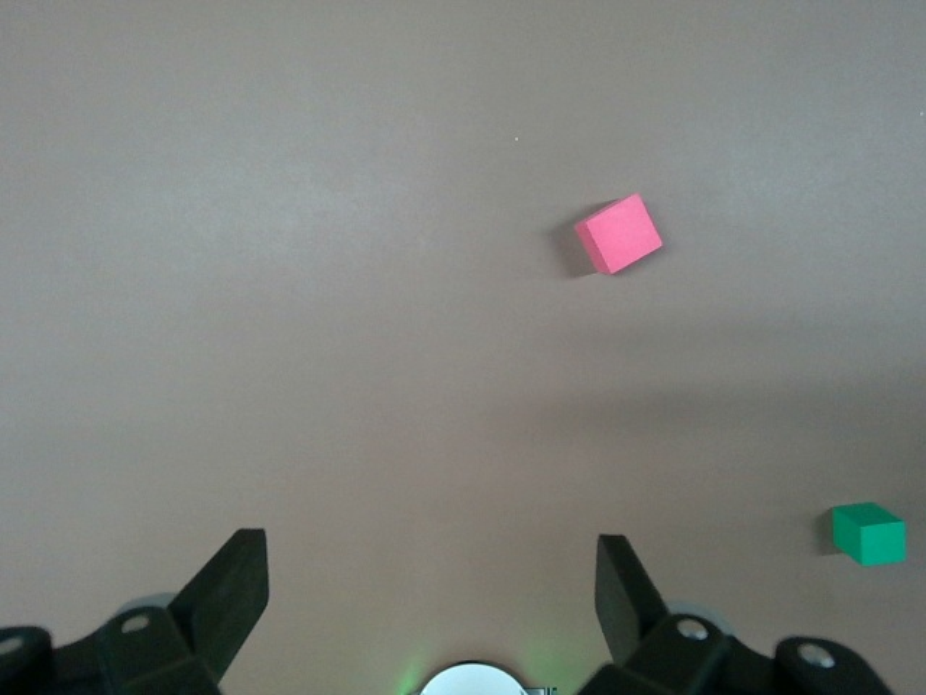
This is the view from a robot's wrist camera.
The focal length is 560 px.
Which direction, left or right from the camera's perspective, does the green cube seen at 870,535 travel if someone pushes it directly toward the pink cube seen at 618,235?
left
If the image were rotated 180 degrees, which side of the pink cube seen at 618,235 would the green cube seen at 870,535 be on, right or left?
left
